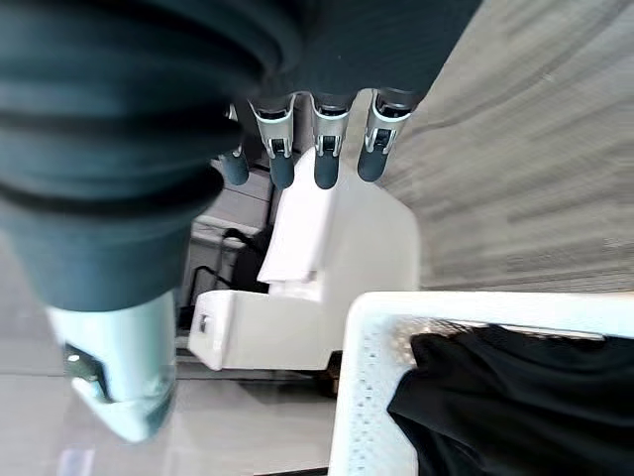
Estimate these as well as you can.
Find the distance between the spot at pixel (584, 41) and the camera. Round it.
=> Depth: 0.62 metres.
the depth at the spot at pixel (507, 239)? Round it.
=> About 0.68 metres from the camera.
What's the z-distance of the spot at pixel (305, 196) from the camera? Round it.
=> I'd estimate 0.80 metres.
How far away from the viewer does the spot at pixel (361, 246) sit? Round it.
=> That's 0.75 metres.
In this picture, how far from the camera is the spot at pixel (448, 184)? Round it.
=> The depth is 0.84 metres.
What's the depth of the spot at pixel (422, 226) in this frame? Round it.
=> It's about 0.89 metres away.
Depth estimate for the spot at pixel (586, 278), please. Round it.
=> Close to 0.55 metres.
